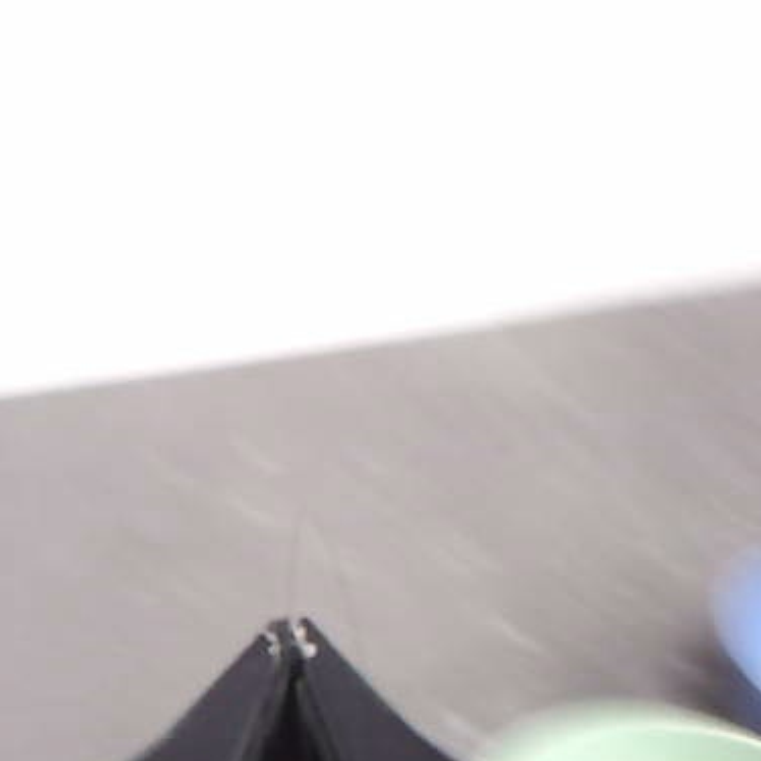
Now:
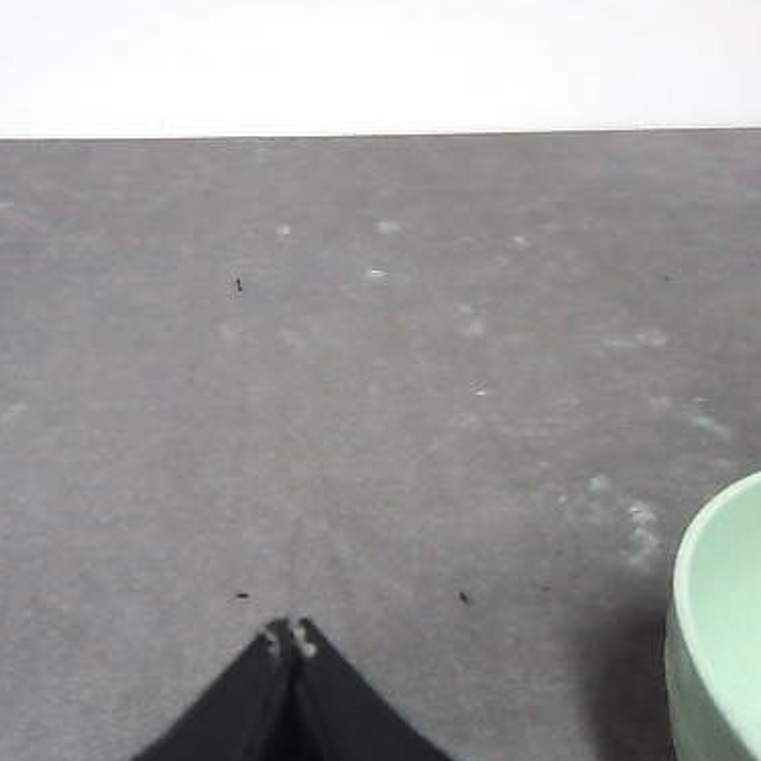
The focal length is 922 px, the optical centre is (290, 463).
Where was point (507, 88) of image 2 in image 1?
[360, 305]
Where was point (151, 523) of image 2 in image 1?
out of view
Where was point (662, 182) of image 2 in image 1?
[495, 380]
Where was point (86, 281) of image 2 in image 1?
[22, 556]
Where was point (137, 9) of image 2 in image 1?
[36, 286]
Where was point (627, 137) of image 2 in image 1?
[466, 332]
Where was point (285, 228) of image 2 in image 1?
[187, 472]
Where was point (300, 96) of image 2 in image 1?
[186, 334]
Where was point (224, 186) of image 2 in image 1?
[130, 430]
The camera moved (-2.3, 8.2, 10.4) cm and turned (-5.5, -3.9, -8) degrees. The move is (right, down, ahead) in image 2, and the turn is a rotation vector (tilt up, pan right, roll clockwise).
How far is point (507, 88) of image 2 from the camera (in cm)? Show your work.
In image 1: (360, 305)
Lens distortion: small
Without the rotation = (360, 305) rotated by (5.5, 3.9, 8) degrees = (454, 227)
Disparity in y = 227 - 88 = 139 px
Pixels from centre = 227 - 463 = -236 px
Depth = (focal length * move down - pixels from centre * move ahead) / disparity = (922 * 8.2 - (-236) * 10.4) / 139 = (7560.4 - (-2454.4)) / 139 = 10014.8 / 139 = 72.0 cm
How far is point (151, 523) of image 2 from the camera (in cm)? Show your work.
In image 1: out of view, so can't triangulate
Depth ≈ 34.5 cm
